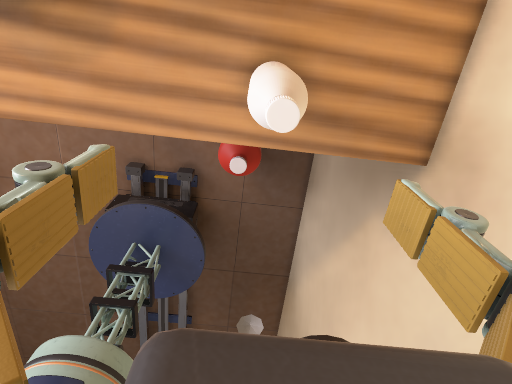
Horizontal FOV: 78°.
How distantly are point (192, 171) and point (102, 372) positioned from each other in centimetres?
85.5

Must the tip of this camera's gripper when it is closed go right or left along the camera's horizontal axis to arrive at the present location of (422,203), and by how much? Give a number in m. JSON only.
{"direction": "right", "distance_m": 0.090}

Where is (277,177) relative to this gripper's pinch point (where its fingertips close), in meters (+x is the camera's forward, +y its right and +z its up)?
(1.278, 0.101, 0.064)

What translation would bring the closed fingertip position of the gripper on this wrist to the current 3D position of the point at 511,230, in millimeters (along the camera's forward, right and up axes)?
(157, 291, -48)

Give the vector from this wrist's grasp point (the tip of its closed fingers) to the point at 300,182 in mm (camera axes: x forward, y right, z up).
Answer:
(1289, 209, 41)

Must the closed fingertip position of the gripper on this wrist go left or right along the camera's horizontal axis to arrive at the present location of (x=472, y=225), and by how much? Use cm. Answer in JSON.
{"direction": "right", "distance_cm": 10.4}

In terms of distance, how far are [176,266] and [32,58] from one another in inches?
41.33

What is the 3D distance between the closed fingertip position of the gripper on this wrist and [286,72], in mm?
189

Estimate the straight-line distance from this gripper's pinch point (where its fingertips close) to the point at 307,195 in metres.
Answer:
1.300

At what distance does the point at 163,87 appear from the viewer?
1.604 feet

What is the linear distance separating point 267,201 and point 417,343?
1061mm

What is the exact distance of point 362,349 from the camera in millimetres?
25

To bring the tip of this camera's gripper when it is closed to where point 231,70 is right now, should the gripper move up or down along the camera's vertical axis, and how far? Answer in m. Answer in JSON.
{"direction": "up", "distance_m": 0.179}

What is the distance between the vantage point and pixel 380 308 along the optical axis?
2.146 ft

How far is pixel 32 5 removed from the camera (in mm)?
443

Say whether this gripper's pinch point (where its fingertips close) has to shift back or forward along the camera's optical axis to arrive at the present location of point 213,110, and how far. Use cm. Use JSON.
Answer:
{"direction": "forward", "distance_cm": 29.8}

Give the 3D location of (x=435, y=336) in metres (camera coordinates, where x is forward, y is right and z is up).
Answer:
(0.474, 0.268, -0.215)

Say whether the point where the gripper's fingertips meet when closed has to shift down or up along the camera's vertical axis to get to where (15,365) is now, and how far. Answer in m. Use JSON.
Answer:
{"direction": "down", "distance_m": 0.040}

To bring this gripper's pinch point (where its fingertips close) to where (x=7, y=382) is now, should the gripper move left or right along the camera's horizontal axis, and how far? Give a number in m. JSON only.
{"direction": "left", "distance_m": 0.048}

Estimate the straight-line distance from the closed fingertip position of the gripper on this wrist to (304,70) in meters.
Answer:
0.334
